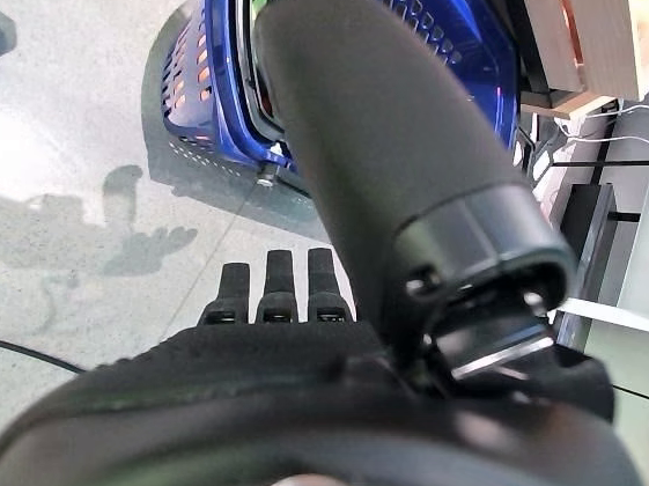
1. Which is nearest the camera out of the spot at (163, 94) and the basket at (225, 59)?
basket at (225, 59)
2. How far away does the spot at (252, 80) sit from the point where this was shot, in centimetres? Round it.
24
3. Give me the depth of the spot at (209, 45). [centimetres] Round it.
24
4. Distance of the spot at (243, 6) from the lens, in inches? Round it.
9
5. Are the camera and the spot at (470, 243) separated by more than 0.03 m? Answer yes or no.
yes
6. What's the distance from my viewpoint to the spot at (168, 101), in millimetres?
450
